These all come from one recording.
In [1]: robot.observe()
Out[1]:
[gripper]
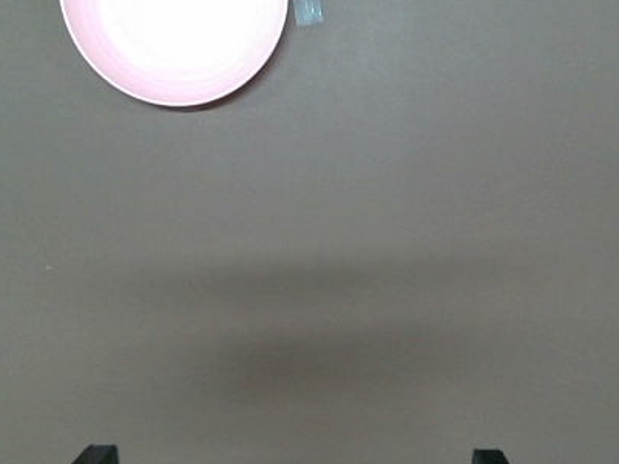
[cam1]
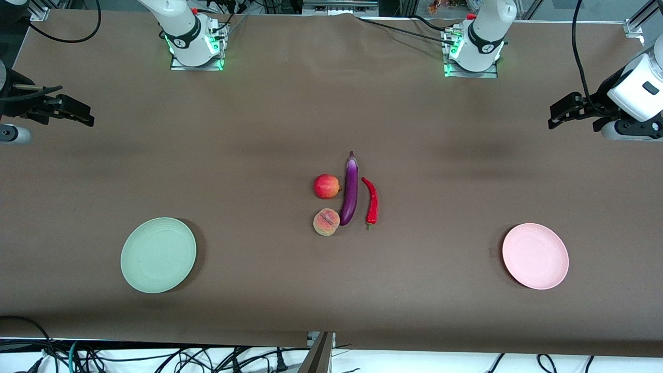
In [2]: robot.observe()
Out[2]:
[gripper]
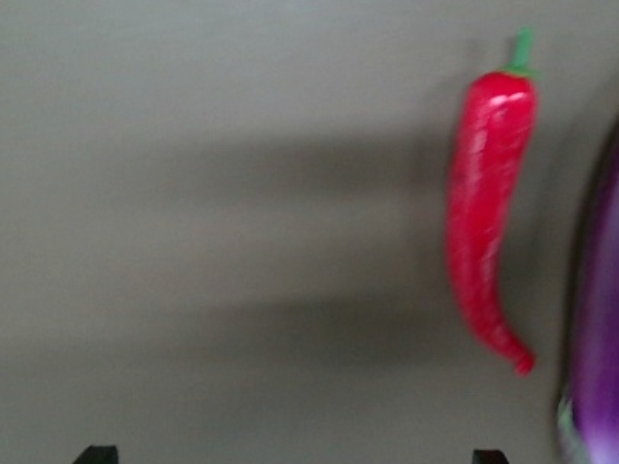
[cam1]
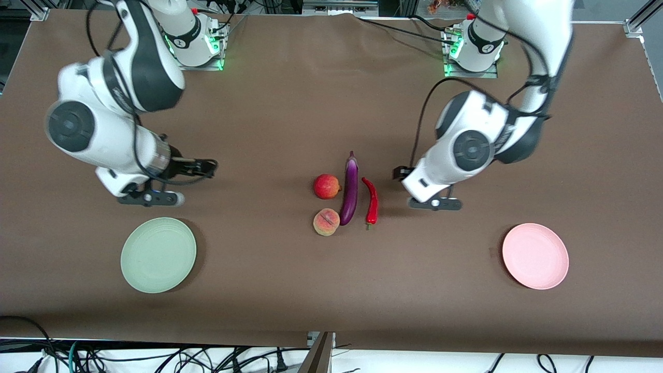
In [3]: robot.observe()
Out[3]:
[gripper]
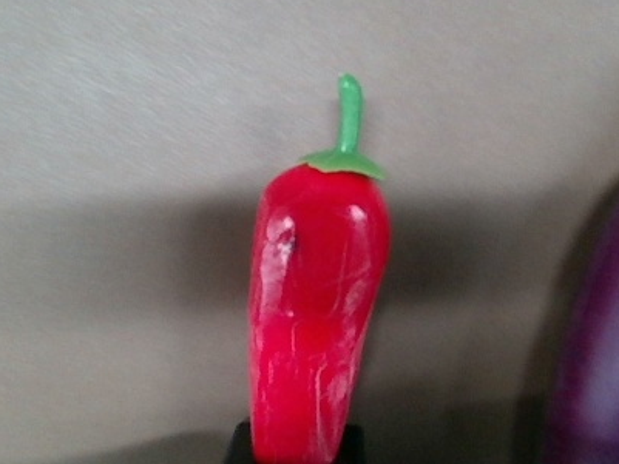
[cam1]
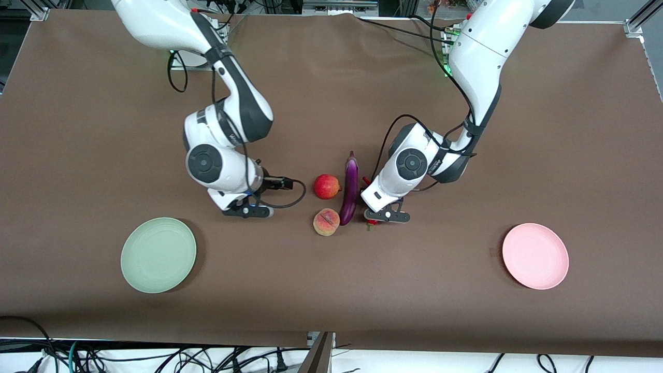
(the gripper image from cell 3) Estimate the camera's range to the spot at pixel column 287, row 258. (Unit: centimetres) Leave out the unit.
12.1
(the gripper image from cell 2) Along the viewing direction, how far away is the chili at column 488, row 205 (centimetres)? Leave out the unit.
27.7
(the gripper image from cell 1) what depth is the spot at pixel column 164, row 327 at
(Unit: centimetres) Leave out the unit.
59.6
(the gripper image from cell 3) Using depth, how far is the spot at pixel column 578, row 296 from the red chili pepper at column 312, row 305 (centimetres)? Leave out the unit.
6.9
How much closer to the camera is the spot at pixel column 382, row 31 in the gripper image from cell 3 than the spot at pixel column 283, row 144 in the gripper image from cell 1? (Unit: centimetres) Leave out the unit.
41.5
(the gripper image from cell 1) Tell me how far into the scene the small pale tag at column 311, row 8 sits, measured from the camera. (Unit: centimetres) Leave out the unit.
54.2
